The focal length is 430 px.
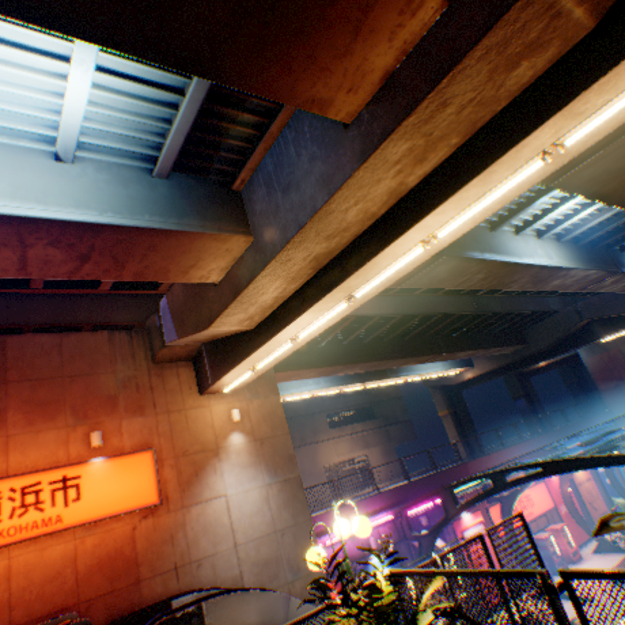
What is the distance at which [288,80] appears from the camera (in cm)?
588

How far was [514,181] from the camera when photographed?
23.3 feet

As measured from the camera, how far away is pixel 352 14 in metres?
5.26

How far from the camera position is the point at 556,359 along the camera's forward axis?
160ft

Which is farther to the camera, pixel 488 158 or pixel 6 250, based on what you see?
pixel 6 250

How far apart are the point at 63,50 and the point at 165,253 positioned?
12.8 feet

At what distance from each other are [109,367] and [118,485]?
3.66 m

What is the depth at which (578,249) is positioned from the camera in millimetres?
20429

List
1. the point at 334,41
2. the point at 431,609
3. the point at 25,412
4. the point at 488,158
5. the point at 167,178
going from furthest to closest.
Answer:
1. the point at 25,412
2. the point at 167,178
3. the point at 488,158
4. the point at 334,41
5. the point at 431,609

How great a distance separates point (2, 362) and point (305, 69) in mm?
12005

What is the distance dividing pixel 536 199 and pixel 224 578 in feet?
51.3

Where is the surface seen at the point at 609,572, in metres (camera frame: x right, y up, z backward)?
(2.72, -2.39, -4.26)

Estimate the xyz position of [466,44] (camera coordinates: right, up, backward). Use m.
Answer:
(1.86, 3.27, -5.29)

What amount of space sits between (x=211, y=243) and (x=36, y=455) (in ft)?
26.9

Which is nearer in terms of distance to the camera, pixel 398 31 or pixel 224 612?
pixel 398 31

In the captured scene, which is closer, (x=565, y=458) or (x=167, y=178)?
(x=167, y=178)

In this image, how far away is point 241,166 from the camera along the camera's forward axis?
9.36 m

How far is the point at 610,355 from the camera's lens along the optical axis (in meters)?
41.7

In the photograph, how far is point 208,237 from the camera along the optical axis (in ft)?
29.0

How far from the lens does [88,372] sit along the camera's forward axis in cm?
1347

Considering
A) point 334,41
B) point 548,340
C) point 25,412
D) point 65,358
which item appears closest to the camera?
point 334,41

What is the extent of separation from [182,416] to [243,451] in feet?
8.23

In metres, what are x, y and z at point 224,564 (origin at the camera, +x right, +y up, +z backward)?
(-2.71, -7.68, -13.44)
